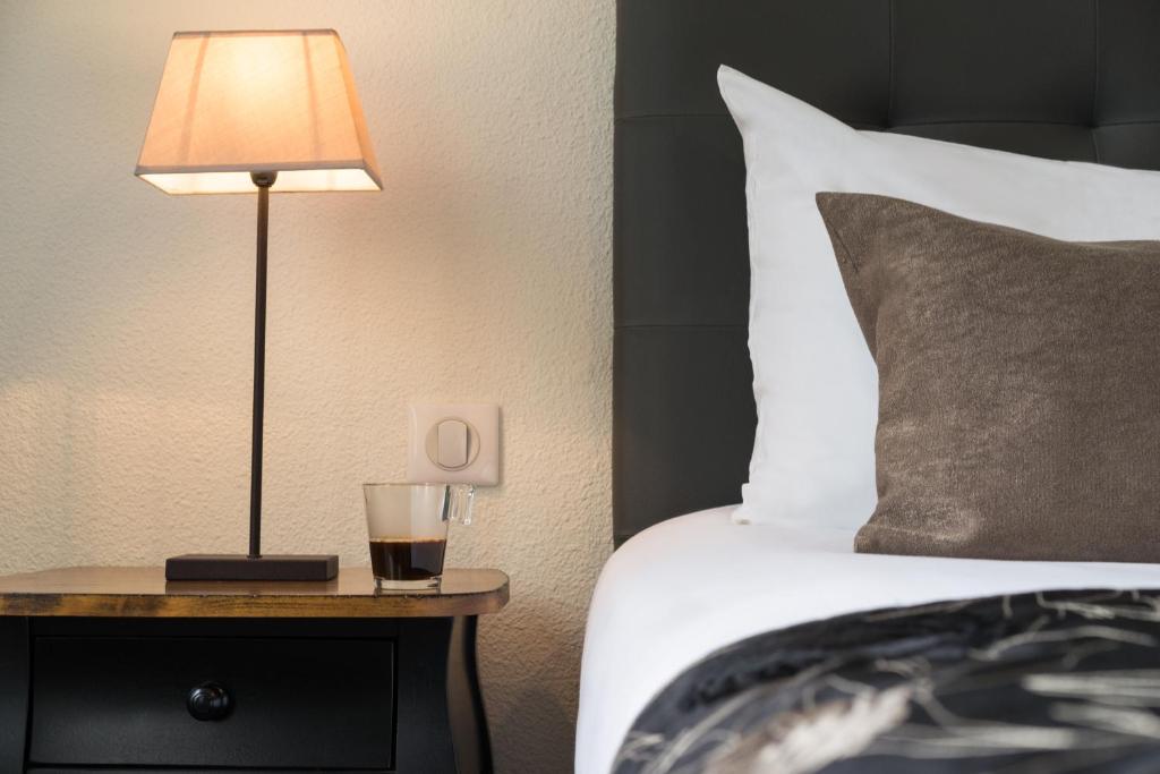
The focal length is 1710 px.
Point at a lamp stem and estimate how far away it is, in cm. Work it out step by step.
Position in the image: (258, 356)
Edge pixels: (255, 559), (262, 172)
Apparent size = √((262 − 255)² + (559 − 172)²) = 387 px
Physical size ≈ 32.0 cm
Distance from the camera = focal length × physical size ÷ apparent size = 1710 × 32.0 ÷ 387 = 141.4 cm
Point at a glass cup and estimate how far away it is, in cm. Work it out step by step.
Position in the image: (412, 530)
Edge pixels: (381, 588), (437, 484)
Apparent size = √((437 − 381)² + (588 − 484)²) = 118 px
Physical size ≈ 9.1 cm
Distance from the camera = focal length × physical size ÷ apparent size = 1710 × 9.1 ÷ 118 = 131.9 cm
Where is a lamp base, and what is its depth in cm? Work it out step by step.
Position in the image: (250, 568)
Edge pixels: (164, 568), (337, 568)
Apparent size = 337 − 164 = 173 px
Physical size ≈ 13.6 cm
Distance from the camera = focal length × physical size ÷ apparent size = 1710 × 13.6 ÷ 173 = 134.4 cm
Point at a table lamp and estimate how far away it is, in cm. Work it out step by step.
Position in the image: (255, 151)
Edge pixels: (250, 578), (259, 35)
Apparent size = √((259 − 250)² + (578 − 35)²) = 543 px
Physical size ≈ 43.5 cm
Distance from the camera = focal length × physical size ÷ apparent size = 1710 × 43.5 ÷ 543 = 137.0 cm
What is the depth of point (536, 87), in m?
1.609
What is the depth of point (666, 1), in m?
1.528
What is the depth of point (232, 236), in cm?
159.8
